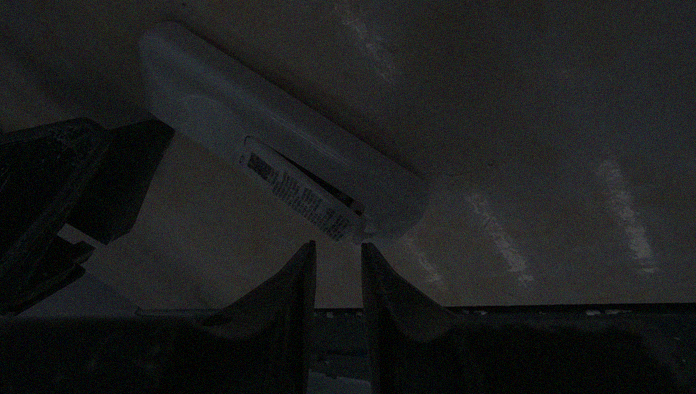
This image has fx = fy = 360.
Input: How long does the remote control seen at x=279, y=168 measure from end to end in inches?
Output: My estimate is 5.0in.
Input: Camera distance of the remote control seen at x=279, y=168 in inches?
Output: Looks like 5.6in.
